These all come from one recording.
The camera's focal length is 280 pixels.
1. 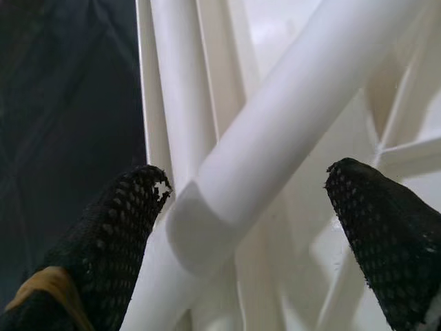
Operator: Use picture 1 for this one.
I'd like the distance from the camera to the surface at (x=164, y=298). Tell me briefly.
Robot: Looks like 10.8 cm.
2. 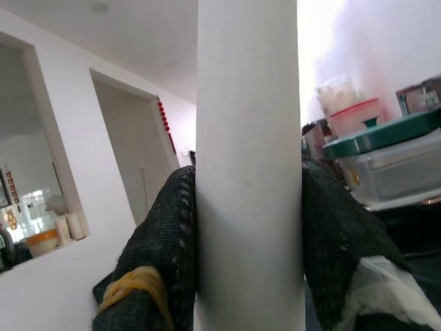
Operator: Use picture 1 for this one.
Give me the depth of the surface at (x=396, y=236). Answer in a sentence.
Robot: Its depth is about 6.6 cm.
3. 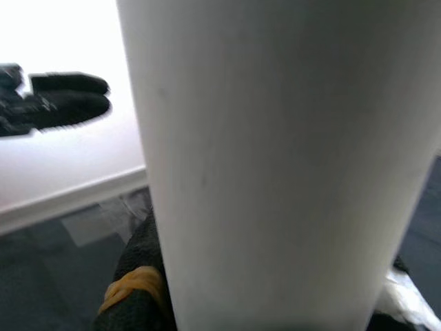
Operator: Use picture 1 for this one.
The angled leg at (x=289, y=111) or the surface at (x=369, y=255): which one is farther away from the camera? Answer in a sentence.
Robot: It's the angled leg at (x=289, y=111).
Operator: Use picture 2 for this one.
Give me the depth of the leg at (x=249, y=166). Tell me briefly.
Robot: Approximately 7.0 cm.
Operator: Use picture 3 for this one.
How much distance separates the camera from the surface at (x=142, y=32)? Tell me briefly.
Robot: Estimated at 4.8 cm.
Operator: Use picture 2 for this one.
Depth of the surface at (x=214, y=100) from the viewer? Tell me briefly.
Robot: Around 7.6 cm.
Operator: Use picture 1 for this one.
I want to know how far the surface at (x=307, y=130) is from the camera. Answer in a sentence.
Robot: That's 10.0 cm.
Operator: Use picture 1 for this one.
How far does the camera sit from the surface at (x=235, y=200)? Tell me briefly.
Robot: About 9.7 cm.
